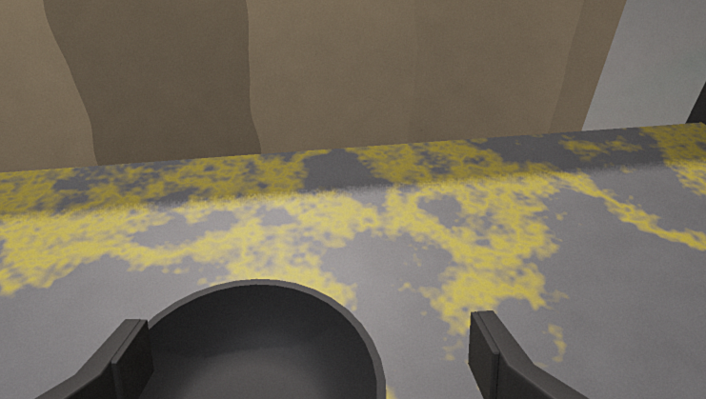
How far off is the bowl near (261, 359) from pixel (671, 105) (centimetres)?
216.6
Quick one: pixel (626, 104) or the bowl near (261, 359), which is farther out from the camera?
pixel (626, 104)
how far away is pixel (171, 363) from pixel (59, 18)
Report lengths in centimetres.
31.5
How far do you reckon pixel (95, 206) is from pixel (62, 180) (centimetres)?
3.6
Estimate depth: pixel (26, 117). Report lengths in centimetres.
41.9
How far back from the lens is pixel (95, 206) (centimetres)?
26.9
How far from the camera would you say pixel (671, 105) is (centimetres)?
193.8
